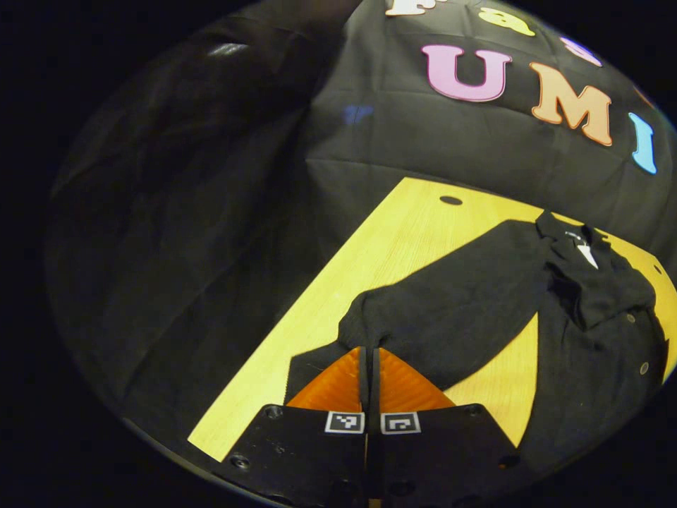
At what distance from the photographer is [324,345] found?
0.173m

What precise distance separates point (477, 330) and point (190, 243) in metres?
0.523

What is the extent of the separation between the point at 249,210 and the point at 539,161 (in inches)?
35.96

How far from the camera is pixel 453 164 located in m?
0.614

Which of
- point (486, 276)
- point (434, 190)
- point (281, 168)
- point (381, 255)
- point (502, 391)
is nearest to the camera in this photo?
point (502, 391)

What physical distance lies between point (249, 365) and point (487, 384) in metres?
0.197

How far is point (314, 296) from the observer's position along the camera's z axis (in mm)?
224

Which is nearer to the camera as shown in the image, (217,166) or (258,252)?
(217,166)

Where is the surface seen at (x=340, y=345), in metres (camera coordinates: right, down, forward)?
(-0.001, 0.084, 0.168)

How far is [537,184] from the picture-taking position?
1.591ft

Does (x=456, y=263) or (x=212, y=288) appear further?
(x=212, y=288)

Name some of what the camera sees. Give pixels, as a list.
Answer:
- garment (592, 331)

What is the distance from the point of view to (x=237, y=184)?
494mm

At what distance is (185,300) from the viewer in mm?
418

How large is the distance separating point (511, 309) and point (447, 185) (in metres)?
0.458

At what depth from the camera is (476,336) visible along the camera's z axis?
157 mm

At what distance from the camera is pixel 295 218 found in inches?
33.47

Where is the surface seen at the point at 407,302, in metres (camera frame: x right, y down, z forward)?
(0.063, 0.052, 0.196)
